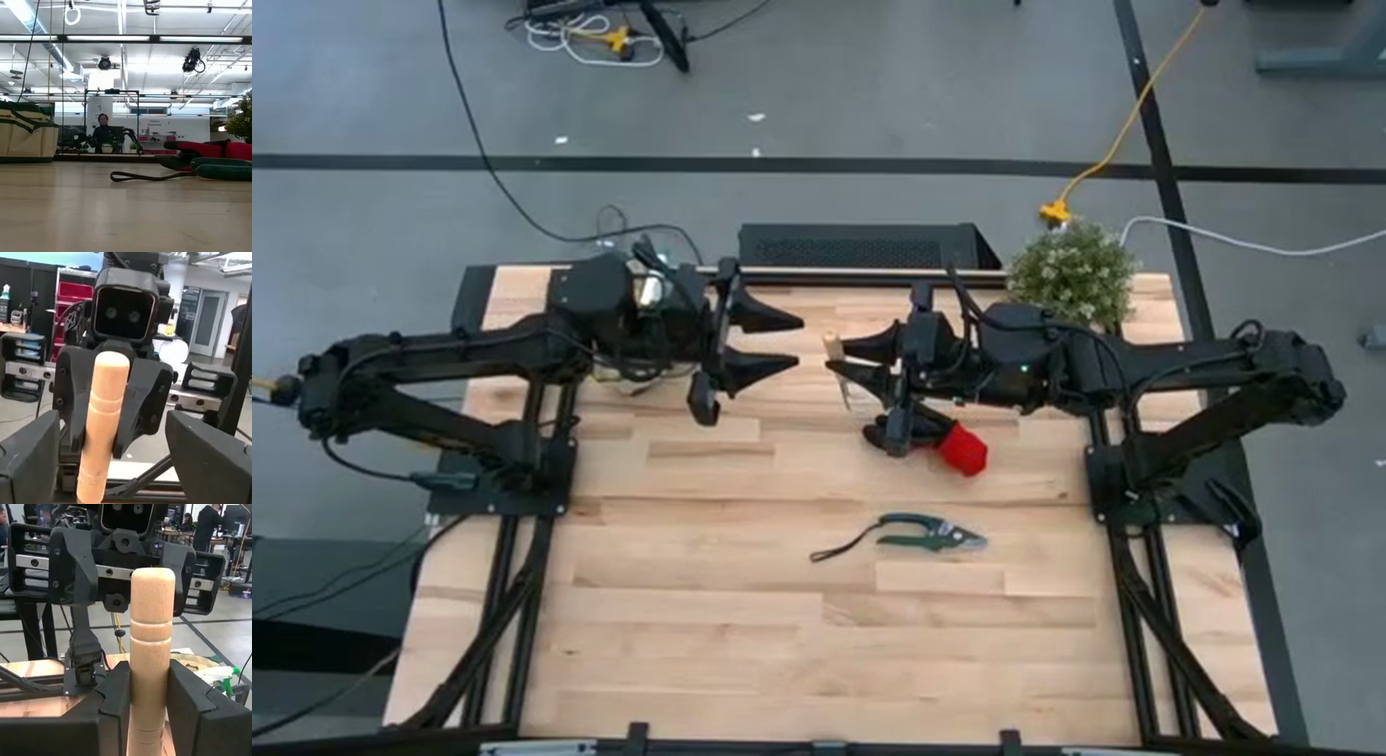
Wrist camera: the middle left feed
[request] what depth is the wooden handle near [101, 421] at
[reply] Approximately 13.8 cm.
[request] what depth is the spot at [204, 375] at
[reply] Approximately 22.4 cm.
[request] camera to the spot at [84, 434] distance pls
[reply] Approximately 14.6 cm.
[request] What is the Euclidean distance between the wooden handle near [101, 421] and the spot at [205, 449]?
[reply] Approximately 6.8 cm.
